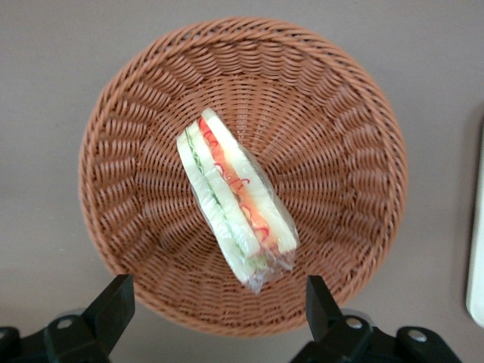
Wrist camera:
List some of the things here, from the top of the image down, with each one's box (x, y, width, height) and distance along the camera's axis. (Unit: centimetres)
- brown wicker basket: [79, 17, 328, 319], 28.9 cm
- wrapped sandwich: [177, 108, 122, 185], 20.0 cm

